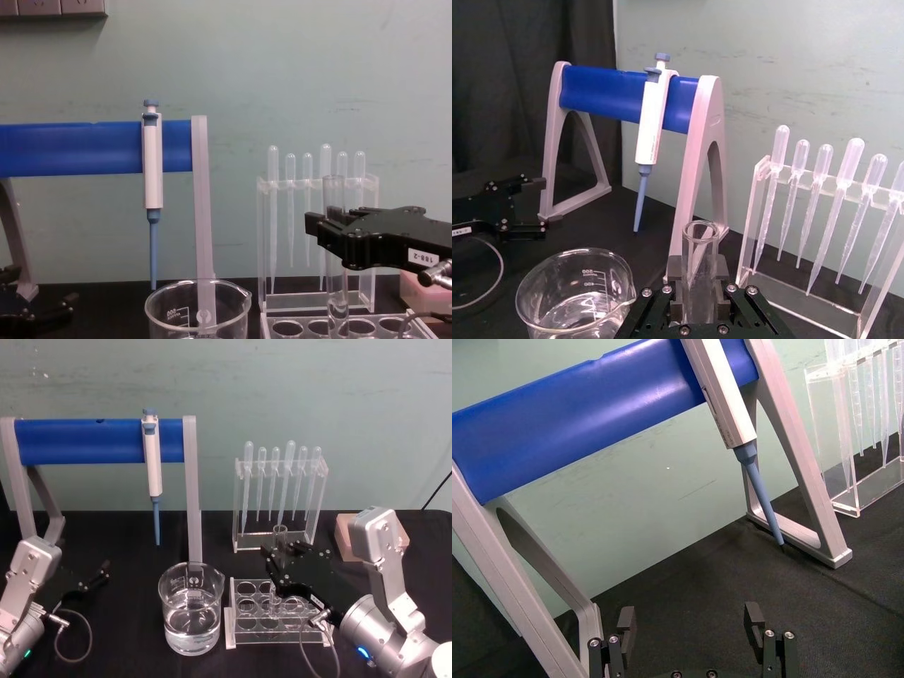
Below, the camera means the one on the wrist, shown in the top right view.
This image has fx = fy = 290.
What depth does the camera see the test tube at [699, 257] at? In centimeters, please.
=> Somewhere near 13.6 centimeters.
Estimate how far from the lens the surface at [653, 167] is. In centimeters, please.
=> Estimated at 105.0 centimeters.
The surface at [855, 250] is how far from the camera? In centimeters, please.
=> 73.3 centimeters, roughly.
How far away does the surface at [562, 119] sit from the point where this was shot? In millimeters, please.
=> Looks like 514 millimeters.
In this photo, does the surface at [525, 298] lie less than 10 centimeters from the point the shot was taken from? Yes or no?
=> no
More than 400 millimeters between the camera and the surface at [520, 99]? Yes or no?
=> yes
